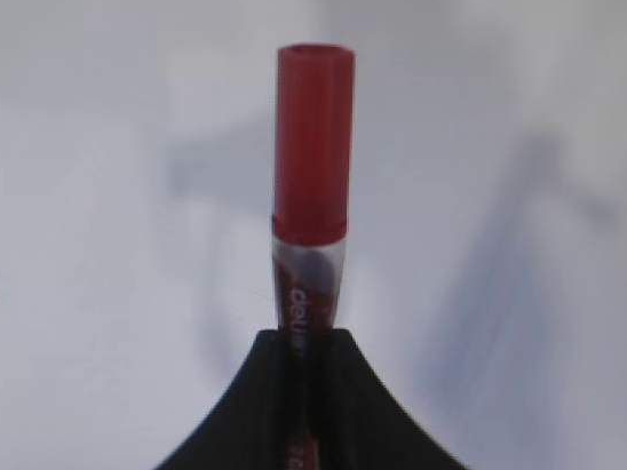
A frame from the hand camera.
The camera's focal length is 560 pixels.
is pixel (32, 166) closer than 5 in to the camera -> No
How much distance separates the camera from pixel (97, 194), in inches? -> I'd say 9.5 in.
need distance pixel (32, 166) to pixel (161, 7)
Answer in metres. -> About 0.088 m, straight-line.
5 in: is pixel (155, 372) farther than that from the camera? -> Yes
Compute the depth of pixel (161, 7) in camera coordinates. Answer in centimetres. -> About 23.9 cm.
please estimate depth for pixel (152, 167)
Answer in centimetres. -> 24.1 cm.
